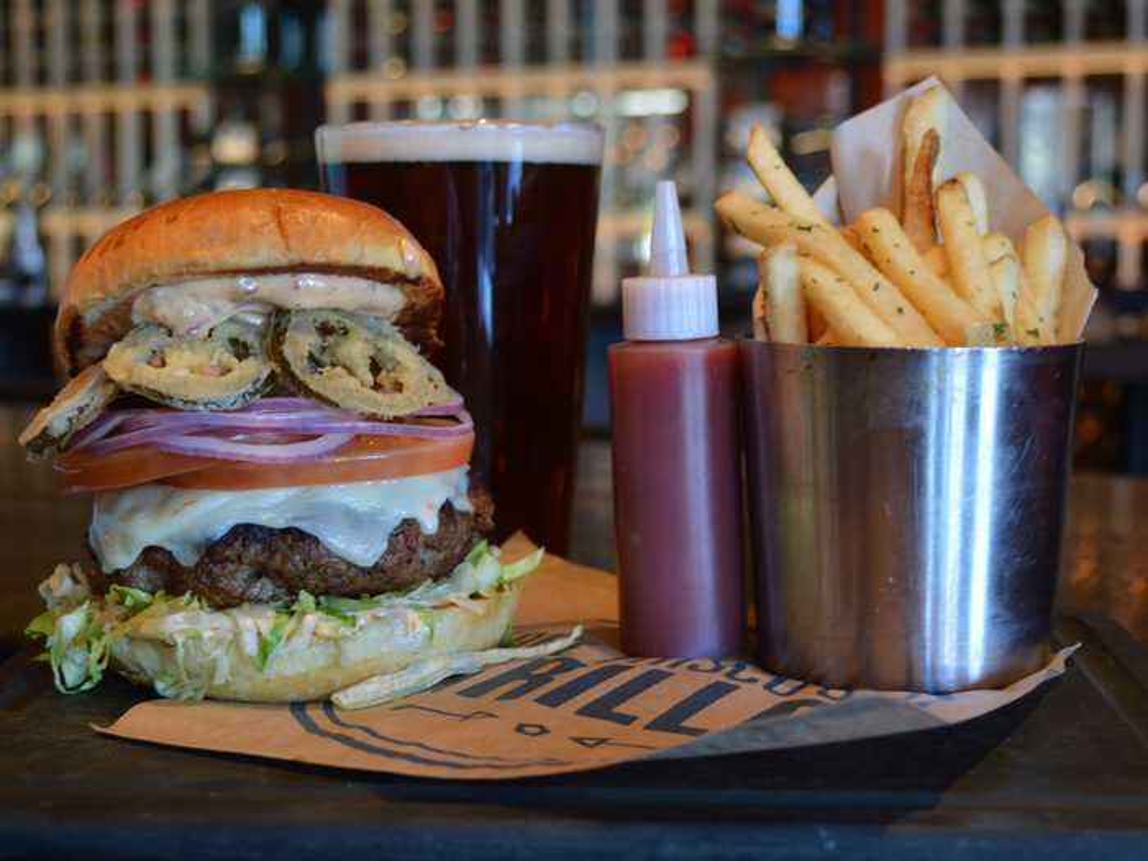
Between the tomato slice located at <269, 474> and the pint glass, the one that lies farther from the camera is the pint glass.
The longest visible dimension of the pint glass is 14.1 cm.
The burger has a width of 13.4 cm.
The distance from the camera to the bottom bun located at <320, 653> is 60.1 cm.
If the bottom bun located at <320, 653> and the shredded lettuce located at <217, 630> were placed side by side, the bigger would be the shredded lettuce.
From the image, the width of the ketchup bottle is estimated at 3.3 cm.
